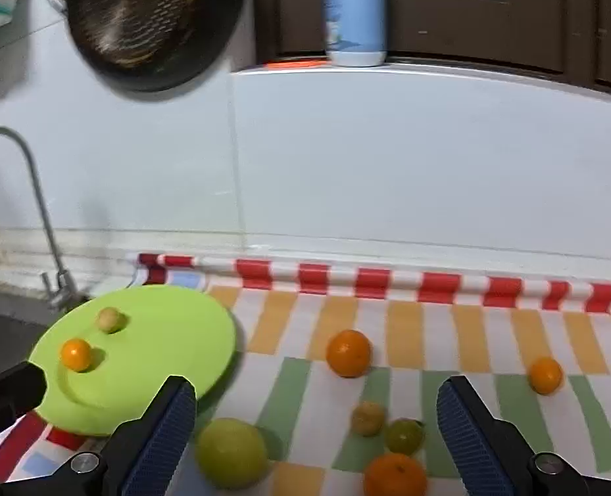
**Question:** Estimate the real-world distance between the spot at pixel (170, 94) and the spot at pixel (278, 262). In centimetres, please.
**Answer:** Roughly 22.9 centimetres

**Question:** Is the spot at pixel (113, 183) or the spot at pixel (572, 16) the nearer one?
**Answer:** The spot at pixel (572, 16)

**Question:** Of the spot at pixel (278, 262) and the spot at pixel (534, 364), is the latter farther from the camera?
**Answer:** No

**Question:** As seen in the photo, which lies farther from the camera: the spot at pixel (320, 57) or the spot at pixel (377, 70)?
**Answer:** The spot at pixel (320, 57)

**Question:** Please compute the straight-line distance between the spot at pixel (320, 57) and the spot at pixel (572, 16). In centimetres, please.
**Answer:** Roughly 30.9 centimetres

